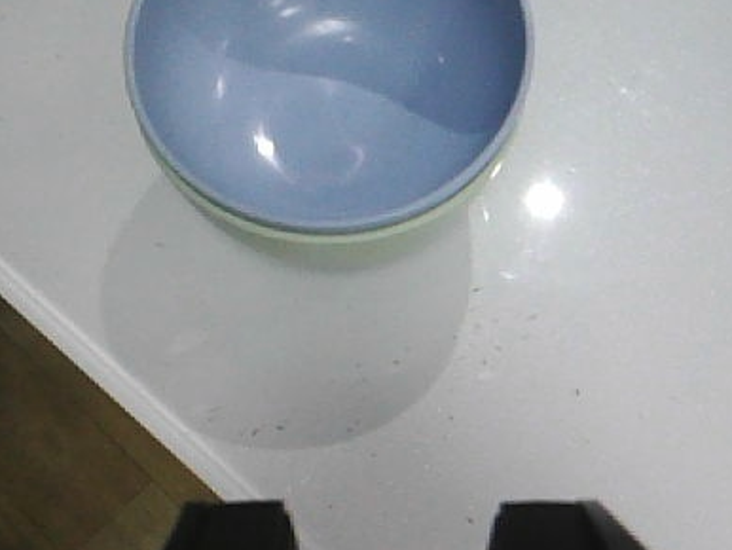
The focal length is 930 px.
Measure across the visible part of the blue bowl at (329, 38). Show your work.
True span ≈ 13.2 cm
Edges: (126, 62), (528, 62)
Span in pixels = 528 − 126 = 402 px
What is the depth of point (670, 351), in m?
0.343
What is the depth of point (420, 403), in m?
0.335
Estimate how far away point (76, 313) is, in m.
0.349
